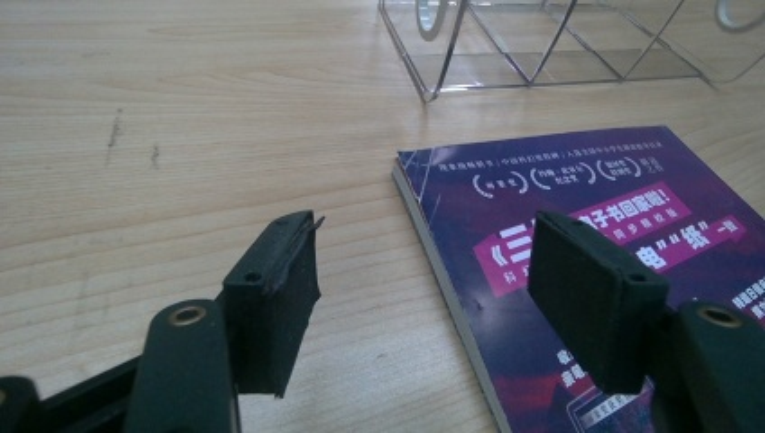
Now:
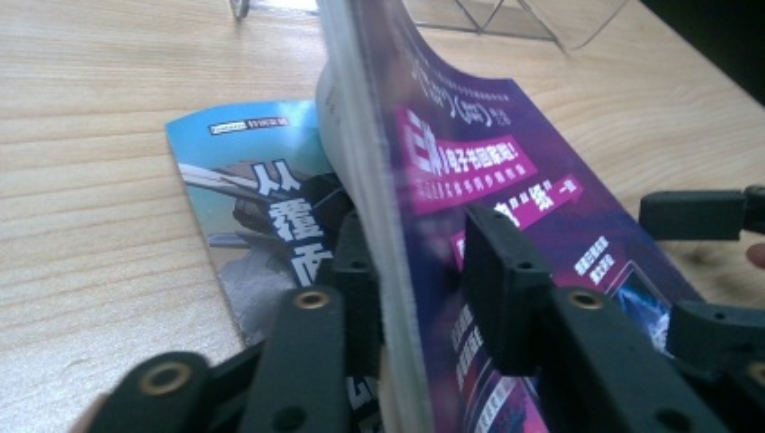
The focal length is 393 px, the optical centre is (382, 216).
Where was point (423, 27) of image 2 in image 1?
[565, 86]
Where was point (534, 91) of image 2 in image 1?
[683, 132]
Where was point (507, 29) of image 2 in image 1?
[648, 73]
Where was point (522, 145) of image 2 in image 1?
[674, 189]
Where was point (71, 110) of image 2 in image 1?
[338, 186]
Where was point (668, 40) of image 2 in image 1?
out of view
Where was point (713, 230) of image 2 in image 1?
out of view
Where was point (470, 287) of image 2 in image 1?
moved
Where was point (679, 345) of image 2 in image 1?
out of view
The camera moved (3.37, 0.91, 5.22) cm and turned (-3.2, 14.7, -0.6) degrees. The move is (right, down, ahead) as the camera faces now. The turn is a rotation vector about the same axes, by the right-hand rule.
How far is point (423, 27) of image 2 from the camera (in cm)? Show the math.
Match in image 1: (565, 86)
Lens distortion: small
Without the rotation = (565, 86) rotated by (3.2, -14.7, 0.6) degrees = (457, 74)
Disparity in y = 74 − 27 = 47 px
Pixels from centre = 74 − 216 = -142 px
Depth = (focal length × move down − pixels from centre × move ahead) / disparity = (393 × 0.91 − (-142) × 5.22) / 47 = (357.63 − (-741.24)) / 47 = 1098.87 / 47 = 23.4 cm
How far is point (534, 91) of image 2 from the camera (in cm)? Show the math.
Match in image 1: (683, 132)
Lens distortion: small
Without the rotation = (683, 132) rotated by (3.2, -14.7, 0.6) degrees = (550, 124)
Disparity in y = 124 − 91 = 33 px
Pixels from centre = 124 − 216 = -92 px
Depth = (focal length × move down − pixels from centre × move ahead) / disparity = (393 × 0.91 − (-92) × 5.22) / 33 = (357.63 − (-480.24)) / 33 = 837.87 / 33 = 25.4 cm
